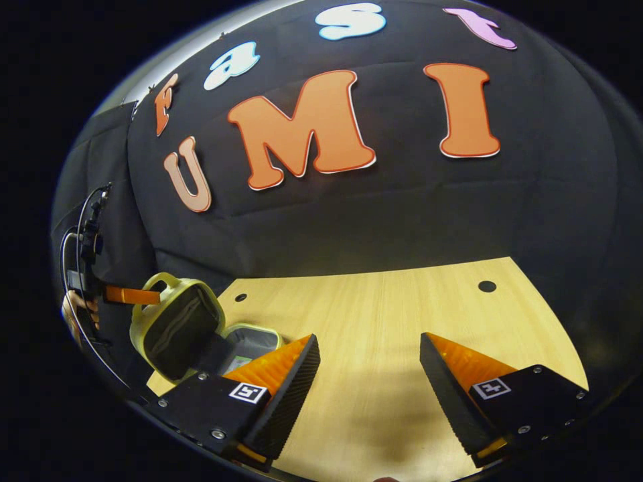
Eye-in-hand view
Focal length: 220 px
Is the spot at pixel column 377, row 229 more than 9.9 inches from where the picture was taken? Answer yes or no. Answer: yes
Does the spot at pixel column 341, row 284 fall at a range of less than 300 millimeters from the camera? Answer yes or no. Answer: no
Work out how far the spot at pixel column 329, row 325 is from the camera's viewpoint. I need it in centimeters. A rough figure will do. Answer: 53
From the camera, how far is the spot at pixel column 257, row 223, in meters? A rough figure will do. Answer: 0.70
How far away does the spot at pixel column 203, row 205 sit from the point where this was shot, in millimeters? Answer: 713
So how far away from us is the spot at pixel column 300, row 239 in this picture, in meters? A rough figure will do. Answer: 0.70
